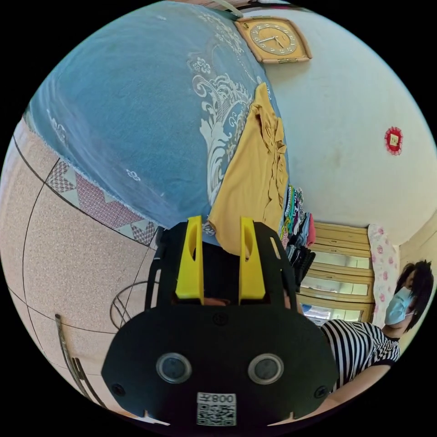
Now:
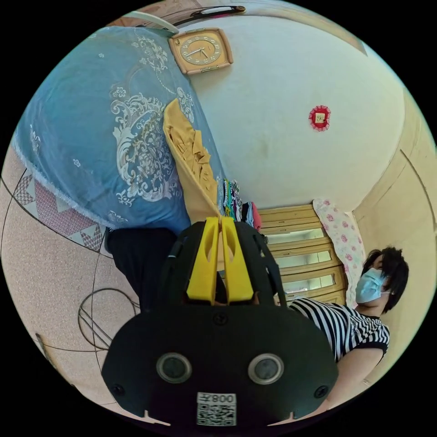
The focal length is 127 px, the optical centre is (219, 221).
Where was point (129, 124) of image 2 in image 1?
[221, 118]
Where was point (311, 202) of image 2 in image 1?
[366, 226]
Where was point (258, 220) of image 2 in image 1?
[313, 234]
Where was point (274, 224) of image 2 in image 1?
[326, 241]
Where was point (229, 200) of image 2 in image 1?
[291, 210]
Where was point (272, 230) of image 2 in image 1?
[323, 248]
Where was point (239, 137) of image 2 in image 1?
[313, 143]
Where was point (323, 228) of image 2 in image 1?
[371, 259]
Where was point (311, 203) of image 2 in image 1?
[366, 227]
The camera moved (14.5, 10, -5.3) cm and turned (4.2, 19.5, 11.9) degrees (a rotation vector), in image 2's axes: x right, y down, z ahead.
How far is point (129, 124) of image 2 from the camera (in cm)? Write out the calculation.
Match in image 1: (221, 118)
Lens distortion: too large to triangulate
Depth by eye ≈ 22.6 cm
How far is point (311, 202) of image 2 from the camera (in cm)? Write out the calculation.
Match in image 1: (366, 226)
Lens distortion: too large to triangulate
Depth by eye ≈ 192.6 cm
